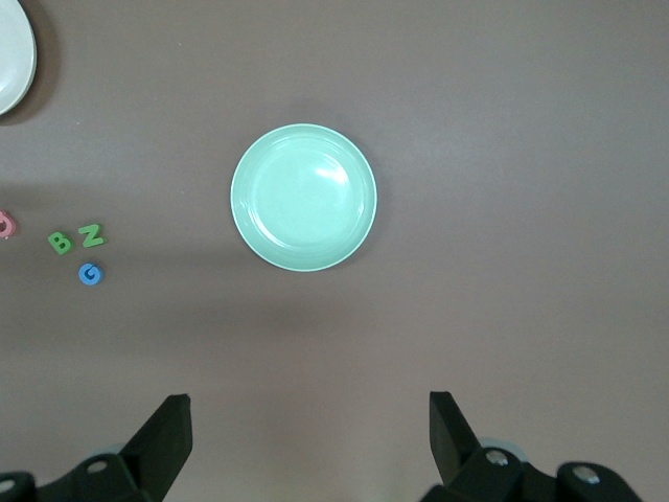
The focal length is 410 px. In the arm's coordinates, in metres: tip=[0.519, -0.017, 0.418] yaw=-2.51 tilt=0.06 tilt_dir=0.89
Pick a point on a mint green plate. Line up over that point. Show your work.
Mint green plate: at (303, 194)
Where the gripper would land: (342, 258)
Error right in the image ≈ -0.054 m
Error up in the image ≈ 0.088 m
Image right, in the arm's axes = (cos(yaw), sin(yaw)) = (cos(-2.51), sin(-2.51)) = (-0.807, -0.590)
Image up, in the arm's axes = (-sin(yaw), cos(yaw)) = (0.590, -0.807)
Move = error right * image right + error up * image up = -0.054 * (-0.807, -0.590) + 0.088 * (0.590, -0.807) = (0.095, -0.039) m
New position = tip + move = (0.519, -0.017) + (0.095, -0.039) = (0.614, -0.056) m
Length of the move = sqrt(0.095^2 + (-0.039)^2) = 0.103 m
Lined up before the move (within 0.02 m)? 0.103 >= 0.02, so no
